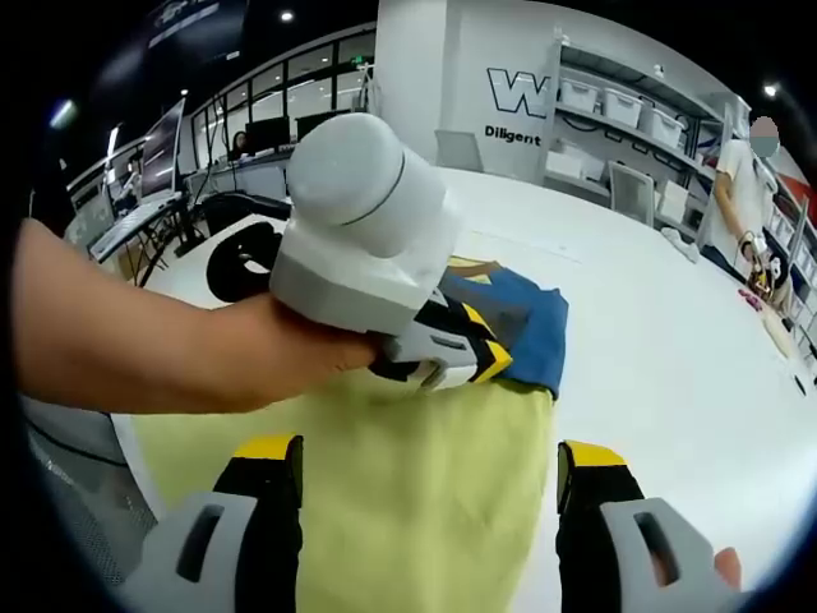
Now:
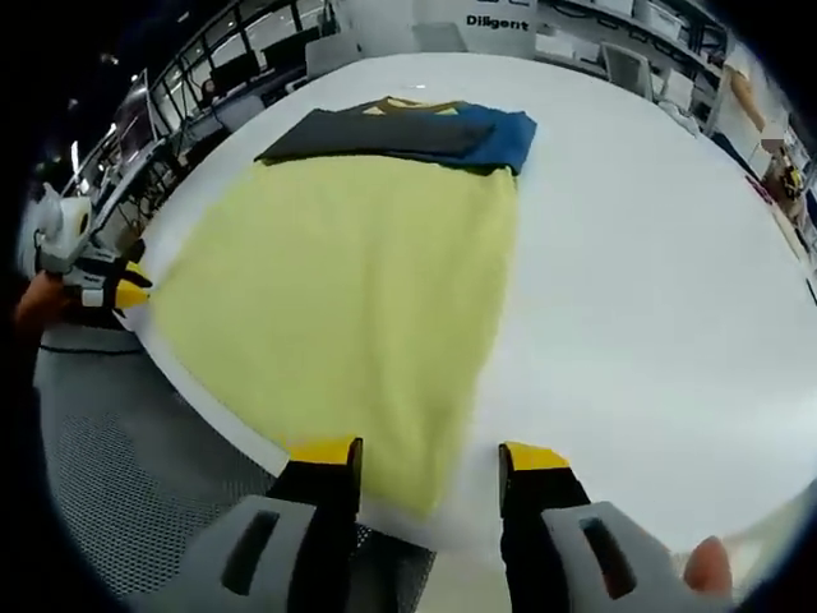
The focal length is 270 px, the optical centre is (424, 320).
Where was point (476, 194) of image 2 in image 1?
[514, 426]
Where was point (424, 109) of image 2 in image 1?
[456, 269]
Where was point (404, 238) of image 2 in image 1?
[439, 478]
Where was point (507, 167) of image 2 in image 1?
[547, 391]
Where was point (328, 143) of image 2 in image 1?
hidden
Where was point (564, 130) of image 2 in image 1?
[593, 307]
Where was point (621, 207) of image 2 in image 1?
[642, 414]
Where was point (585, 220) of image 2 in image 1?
[610, 443]
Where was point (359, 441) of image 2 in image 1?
on the gripper
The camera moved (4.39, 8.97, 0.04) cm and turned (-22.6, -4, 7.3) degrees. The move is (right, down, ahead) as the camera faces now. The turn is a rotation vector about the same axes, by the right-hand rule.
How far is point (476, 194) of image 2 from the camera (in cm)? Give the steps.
Same point in image 1: (514, 426)
Lens distortion: too large to triangulate
Estimated depth: about 18.9 cm
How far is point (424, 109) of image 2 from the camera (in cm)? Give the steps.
Same point in image 1: (456, 269)
Lens distortion: too large to triangulate
Estimated depth: about 27.7 cm
